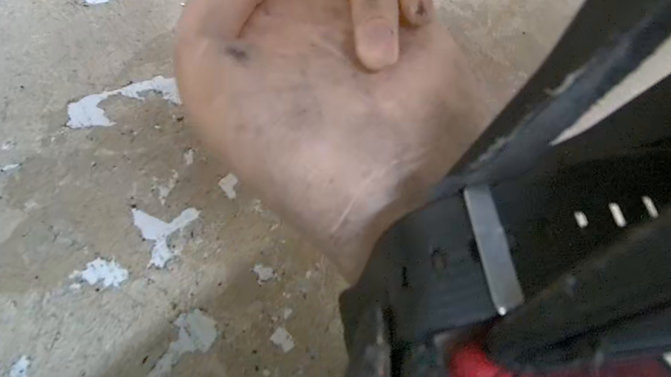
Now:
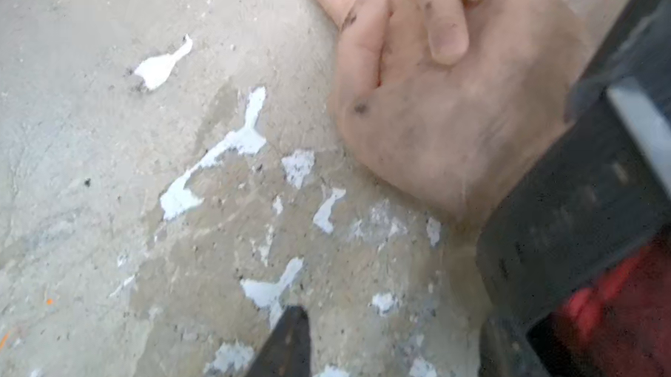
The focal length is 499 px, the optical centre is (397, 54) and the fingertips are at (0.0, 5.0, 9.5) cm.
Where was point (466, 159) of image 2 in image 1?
[368, 175]
